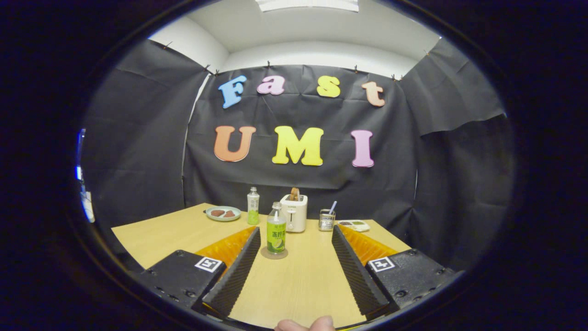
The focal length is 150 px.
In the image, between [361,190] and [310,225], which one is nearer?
[310,225]

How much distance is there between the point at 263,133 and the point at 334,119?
500mm

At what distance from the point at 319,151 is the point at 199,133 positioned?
97.2 cm

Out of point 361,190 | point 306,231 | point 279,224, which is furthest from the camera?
point 361,190

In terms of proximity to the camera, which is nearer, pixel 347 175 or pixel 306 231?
pixel 306 231

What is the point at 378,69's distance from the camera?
3.173 feet

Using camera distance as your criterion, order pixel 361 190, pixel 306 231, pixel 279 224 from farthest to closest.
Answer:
pixel 361 190, pixel 306 231, pixel 279 224

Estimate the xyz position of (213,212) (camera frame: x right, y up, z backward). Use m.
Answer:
(-0.467, -0.277, -0.683)

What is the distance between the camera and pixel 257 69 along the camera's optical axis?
1023 mm

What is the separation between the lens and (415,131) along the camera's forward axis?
81.1 cm

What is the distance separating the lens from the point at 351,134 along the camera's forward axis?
929 millimetres

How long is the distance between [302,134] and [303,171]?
11.00 inches

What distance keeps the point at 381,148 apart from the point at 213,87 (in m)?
1.58

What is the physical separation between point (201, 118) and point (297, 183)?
101.3 cm

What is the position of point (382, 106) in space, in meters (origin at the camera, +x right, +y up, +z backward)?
(0.651, 0.541, -0.905)

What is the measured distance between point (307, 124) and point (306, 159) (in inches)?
10.85

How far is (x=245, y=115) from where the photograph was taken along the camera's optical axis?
0.99m

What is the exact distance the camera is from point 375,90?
0.92m

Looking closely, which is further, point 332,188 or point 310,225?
point 332,188

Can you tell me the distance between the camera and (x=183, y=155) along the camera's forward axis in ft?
3.19

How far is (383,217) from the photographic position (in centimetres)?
84.3

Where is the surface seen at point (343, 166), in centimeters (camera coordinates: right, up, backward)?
(29.1, 1.2, -91.6)

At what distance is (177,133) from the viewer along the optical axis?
86.5 cm
